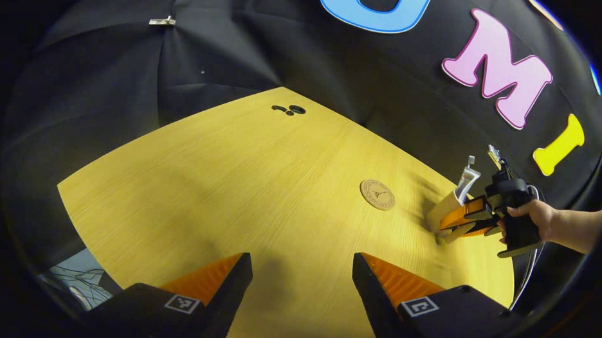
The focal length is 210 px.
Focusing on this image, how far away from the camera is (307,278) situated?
0.762 ft

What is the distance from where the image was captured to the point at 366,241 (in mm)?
313

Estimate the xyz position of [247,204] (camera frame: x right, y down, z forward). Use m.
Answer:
(-0.079, 0.059, 0.294)

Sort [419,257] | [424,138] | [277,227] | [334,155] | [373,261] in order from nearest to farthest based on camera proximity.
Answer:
[373,261]
[277,227]
[419,257]
[334,155]
[424,138]

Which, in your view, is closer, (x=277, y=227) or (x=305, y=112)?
(x=277, y=227)

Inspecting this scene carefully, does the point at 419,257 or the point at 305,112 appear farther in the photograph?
the point at 305,112

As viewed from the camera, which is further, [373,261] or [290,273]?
[290,273]

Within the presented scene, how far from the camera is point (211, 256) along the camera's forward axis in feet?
0.695

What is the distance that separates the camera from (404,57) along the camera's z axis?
44.6cm

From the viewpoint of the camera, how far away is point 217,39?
0.525 meters

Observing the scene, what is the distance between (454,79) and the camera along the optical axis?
1.334 feet

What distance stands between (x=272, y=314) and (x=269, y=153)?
32.1cm

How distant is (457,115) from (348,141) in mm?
365

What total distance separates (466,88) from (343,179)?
47.8 cm

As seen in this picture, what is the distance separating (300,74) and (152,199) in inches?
24.79

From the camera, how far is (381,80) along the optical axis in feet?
1.758

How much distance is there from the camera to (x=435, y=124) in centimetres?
53.9

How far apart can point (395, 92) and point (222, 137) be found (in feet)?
1.670

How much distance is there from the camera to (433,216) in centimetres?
39.2

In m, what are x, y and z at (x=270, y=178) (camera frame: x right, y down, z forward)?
(-0.053, 0.018, 0.354)

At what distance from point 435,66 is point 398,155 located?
13.81 inches

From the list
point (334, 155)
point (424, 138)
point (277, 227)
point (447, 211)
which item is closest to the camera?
point (277, 227)

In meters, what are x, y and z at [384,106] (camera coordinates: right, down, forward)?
(0.270, -0.228, 0.599)
